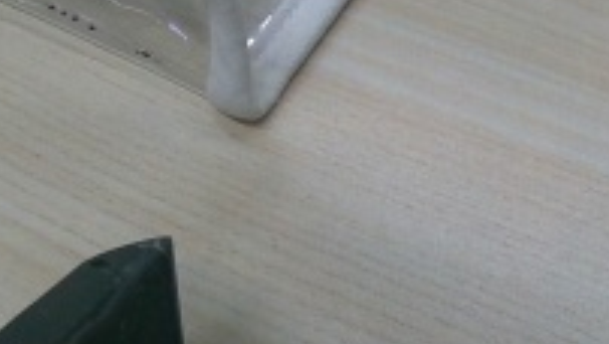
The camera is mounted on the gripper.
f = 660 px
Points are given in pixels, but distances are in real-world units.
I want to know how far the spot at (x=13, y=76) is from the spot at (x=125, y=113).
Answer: 2.6 centimeters
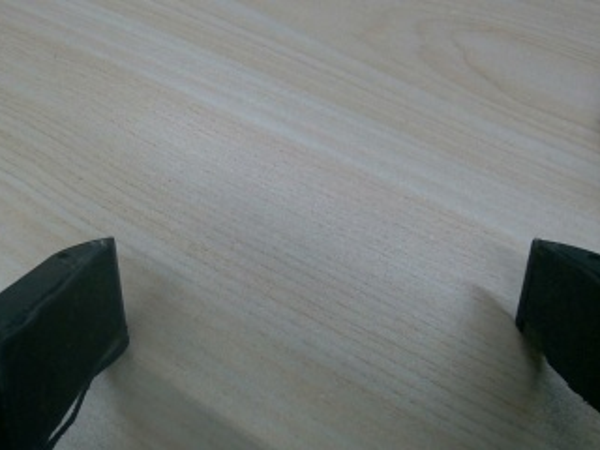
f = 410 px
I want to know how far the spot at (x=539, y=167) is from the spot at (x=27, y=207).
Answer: 14.4 centimeters
